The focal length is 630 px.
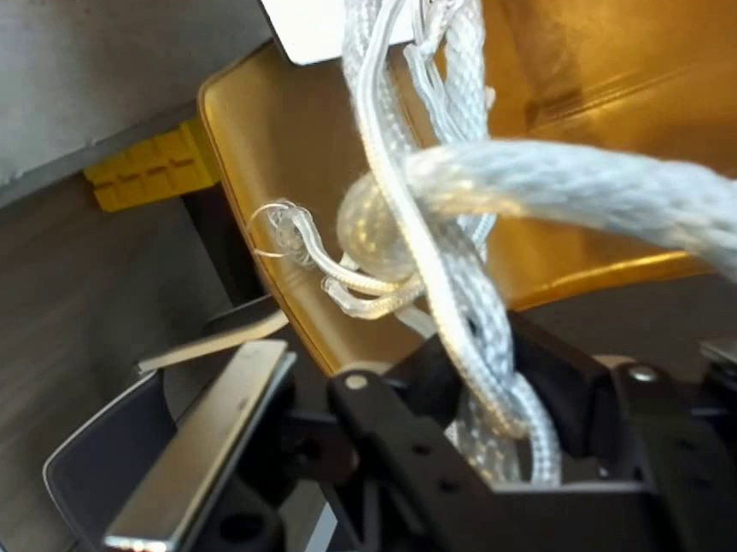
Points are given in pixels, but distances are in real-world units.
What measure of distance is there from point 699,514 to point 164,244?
1.65 m

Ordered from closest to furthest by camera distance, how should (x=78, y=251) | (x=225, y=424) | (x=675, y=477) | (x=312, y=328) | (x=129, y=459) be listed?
(x=675, y=477), (x=225, y=424), (x=312, y=328), (x=129, y=459), (x=78, y=251)

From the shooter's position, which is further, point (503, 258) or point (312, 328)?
point (503, 258)

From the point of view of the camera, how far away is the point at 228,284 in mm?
1785

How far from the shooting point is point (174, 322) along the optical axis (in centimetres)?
162.4

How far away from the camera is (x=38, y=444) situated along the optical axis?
128.1cm

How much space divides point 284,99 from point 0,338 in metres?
1.00

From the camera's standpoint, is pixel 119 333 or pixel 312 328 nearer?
pixel 312 328

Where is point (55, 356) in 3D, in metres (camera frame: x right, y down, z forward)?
(-0.664, 0.171, 1.336)

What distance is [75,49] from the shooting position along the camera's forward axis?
702 millimetres

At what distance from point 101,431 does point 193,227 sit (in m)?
0.72

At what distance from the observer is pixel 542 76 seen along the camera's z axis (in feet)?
2.16

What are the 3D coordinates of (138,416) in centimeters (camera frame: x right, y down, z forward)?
(-43.1, 26.5, 118.0)

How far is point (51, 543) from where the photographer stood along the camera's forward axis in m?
1.27

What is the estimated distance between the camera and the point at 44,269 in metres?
1.34

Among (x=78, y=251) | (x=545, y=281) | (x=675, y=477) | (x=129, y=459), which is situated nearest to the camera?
(x=675, y=477)

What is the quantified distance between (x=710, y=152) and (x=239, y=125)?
0.47 meters

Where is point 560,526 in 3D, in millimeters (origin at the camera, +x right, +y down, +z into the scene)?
(27, 35, 88)

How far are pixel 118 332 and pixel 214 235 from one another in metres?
0.39

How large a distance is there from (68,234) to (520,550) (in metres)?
1.50

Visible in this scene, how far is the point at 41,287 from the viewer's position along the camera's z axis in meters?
1.33

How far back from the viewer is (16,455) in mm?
1237

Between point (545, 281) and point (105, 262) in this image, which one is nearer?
point (545, 281)
